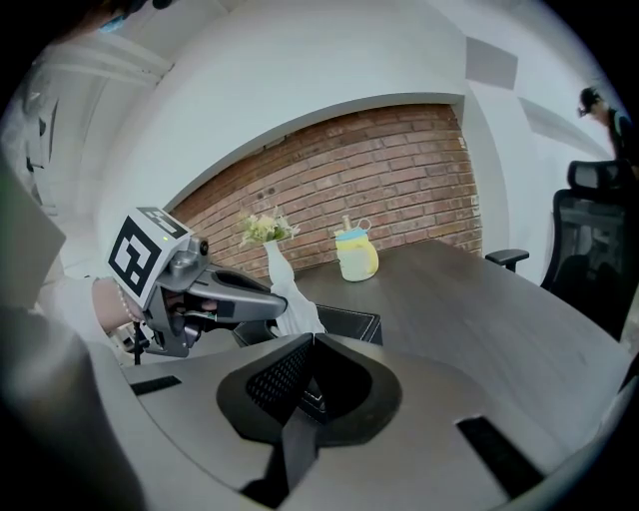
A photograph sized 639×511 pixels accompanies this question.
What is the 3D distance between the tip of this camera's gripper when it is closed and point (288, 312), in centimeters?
6.5

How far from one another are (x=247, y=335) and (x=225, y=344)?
0.228m

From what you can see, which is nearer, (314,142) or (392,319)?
(392,319)

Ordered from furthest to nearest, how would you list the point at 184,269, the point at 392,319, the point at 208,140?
the point at 208,140
the point at 392,319
the point at 184,269

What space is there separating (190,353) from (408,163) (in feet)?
3.632

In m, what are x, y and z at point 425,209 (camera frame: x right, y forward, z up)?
(0.527, 0.613, 0.245)

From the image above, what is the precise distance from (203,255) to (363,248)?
40.4 centimetres

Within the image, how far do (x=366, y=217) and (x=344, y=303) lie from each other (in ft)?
1.526

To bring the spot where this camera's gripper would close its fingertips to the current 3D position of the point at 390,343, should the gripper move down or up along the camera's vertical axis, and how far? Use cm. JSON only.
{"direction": "down", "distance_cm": 9.1}

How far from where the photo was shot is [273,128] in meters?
0.509

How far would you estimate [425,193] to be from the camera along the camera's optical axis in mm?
592

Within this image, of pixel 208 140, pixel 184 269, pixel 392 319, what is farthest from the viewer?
pixel 208 140

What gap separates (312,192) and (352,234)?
0.372 meters

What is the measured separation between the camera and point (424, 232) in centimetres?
64.4

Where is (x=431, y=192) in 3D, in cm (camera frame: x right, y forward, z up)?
(55.3, 58.4, 32.6)

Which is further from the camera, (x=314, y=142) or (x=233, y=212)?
(x=233, y=212)

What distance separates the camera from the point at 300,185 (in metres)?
0.691

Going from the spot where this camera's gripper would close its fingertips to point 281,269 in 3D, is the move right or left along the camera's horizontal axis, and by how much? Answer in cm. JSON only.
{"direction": "left", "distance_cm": 14.0}

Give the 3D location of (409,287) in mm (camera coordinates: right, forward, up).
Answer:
(244, 354, -74)

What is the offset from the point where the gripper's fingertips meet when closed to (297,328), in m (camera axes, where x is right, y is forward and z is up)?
(-0.015, 0.053, -0.025)

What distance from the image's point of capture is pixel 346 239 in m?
0.455

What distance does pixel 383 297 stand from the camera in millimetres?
355

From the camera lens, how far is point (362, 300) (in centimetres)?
37.3

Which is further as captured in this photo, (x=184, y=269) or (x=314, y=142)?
(x=314, y=142)

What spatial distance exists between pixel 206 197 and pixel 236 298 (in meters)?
1.016

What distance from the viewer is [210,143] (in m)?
0.563

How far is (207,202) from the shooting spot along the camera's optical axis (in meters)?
0.804
